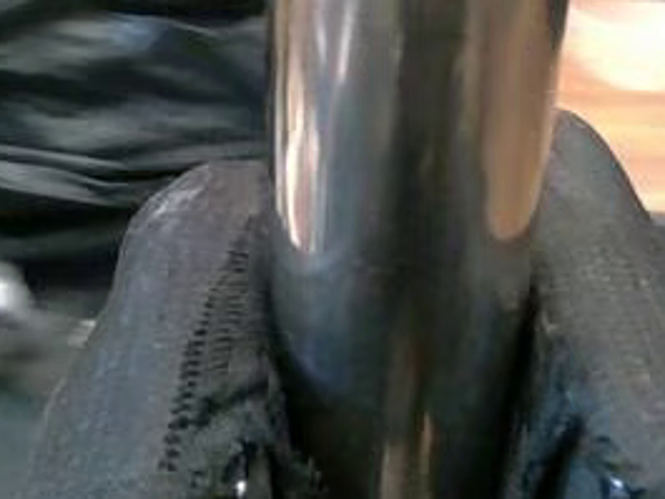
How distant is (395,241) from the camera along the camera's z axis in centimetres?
6.2

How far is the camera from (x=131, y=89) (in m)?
0.584

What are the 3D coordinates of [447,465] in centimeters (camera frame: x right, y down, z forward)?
(0.7, 1.4, 7.1)

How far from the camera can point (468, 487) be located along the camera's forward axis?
7.2 cm

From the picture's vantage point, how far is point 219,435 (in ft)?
0.201

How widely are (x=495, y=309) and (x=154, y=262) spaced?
0.023 meters

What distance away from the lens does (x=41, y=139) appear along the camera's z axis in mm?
592

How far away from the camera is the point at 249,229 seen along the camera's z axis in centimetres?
7.3

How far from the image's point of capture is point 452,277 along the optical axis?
0.063 metres

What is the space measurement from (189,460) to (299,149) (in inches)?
0.75

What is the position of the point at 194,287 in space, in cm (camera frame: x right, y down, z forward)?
(-0.9, 0.2, 6.9)

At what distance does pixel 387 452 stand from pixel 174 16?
521 mm

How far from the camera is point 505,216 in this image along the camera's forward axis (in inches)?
2.47

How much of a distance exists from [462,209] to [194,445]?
0.021 m

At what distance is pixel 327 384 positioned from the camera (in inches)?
2.66

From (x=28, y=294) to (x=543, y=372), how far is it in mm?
608

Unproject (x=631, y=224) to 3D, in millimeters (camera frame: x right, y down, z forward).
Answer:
(21, -2, 76)
